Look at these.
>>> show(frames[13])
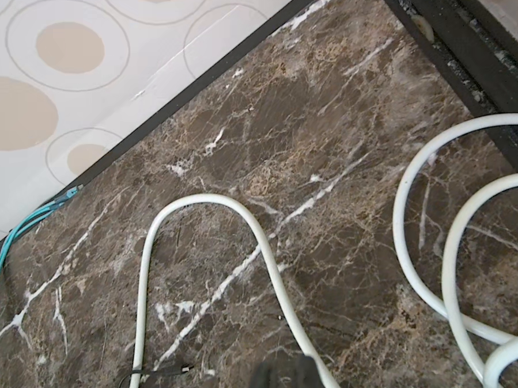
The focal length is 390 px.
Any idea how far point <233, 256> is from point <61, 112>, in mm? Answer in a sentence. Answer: distance from point <233, 256> to point <61, 112> is roughly 256 mm
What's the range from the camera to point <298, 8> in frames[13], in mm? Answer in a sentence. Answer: The z-distance from the camera to point <298, 8> in frames[13] is 381 mm.
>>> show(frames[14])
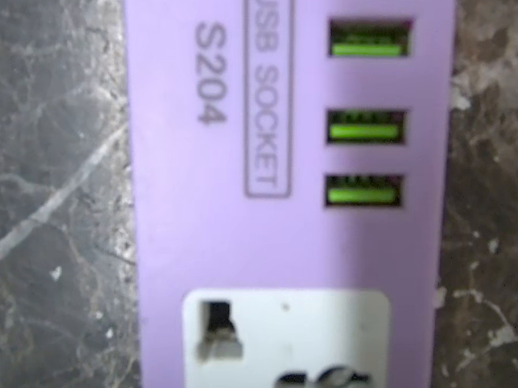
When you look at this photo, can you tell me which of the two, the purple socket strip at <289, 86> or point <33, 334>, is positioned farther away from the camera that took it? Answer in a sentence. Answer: As for the purple socket strip at <289, 86> and point <33, 334>, the farther away is point <33, 334>.
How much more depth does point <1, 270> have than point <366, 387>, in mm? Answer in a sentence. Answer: Measured from the camera, point <1, 270> sits behind point <366, 387> by 33 mm.
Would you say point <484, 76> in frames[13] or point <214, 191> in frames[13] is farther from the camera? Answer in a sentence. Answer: Of point <484, 76> in frames[13] and point <214, 191> in frames[13], the one with the larger depth is point <214, 191> in frames[13].
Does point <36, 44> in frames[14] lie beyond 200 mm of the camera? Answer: No
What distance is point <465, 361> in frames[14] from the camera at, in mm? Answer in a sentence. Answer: The depth of point <465, 361> in frames[14] is 100 mm.
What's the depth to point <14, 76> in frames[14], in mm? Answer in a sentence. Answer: By my estimate, point <14, 76> in frames[14] is 89 mm from the camera.
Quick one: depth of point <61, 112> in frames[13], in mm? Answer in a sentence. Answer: Point <61, 112> in frames[13] sits 433 mm from the camera.
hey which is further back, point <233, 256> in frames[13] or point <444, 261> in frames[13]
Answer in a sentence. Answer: From the camera's viewpoint, the farther of point <233, 256> in frames[13] and point <444, 261> in frames[13] is point <233, 256> in frames[13].
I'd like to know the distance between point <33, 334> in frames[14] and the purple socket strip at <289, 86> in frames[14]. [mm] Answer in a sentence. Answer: A string stretched from point <33, 334> in frames[14] to the purple socket strip at <289, 86> in frames[14] would measure 89 mm.
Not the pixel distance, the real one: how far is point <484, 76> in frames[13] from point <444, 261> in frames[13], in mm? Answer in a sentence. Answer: distance from point <484, 76> in frames[13] to point <444, 261> in frames[13] is roughly 144 mm
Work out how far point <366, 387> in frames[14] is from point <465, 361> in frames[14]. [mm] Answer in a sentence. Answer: The direct distance between point <366, 387> in frames[14] and point <465, 361> in frames[14] works out to 49 mm.
